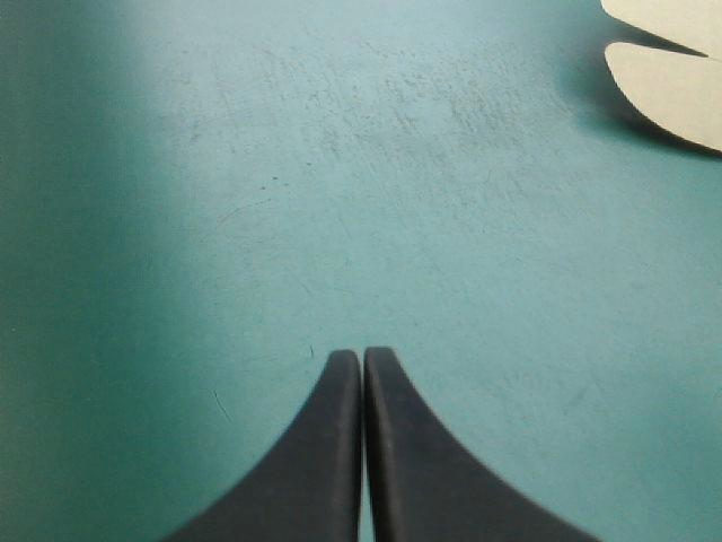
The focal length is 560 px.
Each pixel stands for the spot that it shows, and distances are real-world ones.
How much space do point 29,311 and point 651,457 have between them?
0.336 meters

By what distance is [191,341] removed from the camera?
30.5 cm

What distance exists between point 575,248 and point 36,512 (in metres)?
0.339

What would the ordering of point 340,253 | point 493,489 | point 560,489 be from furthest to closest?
point 340,253, point 560,489, point 493,489

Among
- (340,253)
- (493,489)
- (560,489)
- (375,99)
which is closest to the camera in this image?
(493,489)

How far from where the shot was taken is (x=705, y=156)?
0.475 meters

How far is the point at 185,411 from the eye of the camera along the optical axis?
278 mm

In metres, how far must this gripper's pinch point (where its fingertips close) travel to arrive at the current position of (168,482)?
0.177

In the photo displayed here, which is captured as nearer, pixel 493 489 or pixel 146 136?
pixel 493 489

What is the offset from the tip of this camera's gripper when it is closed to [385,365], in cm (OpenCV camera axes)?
(0.4, -0.8, -1.3)

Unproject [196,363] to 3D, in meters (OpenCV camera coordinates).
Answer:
(-0.084, 0.064, 0.297)

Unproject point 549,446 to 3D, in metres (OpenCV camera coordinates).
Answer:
(0.097, 0.102, 0.282)

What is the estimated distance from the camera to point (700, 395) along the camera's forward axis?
311 mm

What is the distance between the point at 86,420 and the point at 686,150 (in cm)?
48.9

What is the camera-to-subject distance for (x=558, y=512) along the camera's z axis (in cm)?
26.0

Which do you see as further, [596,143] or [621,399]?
[596,143]

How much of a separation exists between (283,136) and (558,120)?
242 mm

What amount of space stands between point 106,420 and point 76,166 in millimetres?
200

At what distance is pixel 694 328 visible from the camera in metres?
0.344

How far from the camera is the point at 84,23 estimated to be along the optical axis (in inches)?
20.91

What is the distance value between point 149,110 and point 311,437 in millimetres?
420

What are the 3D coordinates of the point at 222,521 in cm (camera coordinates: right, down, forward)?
(-1.5, 3.1, 6.2)

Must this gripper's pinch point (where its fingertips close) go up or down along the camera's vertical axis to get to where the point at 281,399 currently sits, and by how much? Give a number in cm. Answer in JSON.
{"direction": "down", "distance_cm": 4.9}

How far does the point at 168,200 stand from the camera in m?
0.380

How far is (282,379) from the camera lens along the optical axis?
294 millimetres

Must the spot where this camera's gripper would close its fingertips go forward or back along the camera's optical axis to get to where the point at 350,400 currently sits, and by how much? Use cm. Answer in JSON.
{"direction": "back", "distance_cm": 2.7}

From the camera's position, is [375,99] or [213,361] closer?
[213,361]
